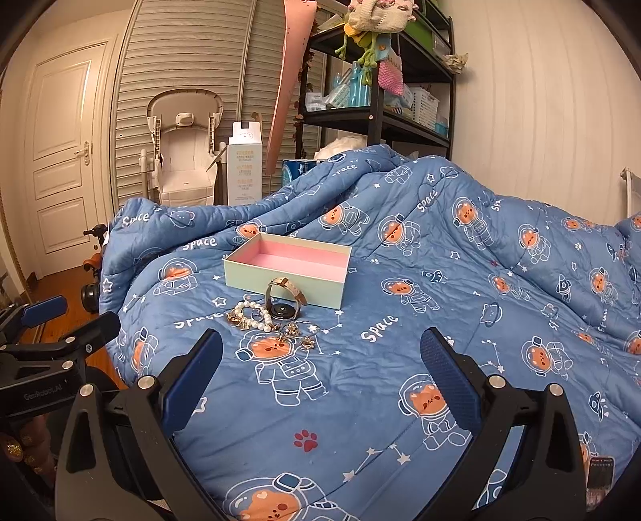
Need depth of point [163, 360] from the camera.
approximately 22.6 centimetres
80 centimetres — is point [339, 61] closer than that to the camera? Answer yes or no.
no
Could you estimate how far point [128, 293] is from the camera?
approximately 34.3 centimetres
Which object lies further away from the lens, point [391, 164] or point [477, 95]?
point [477, 95]
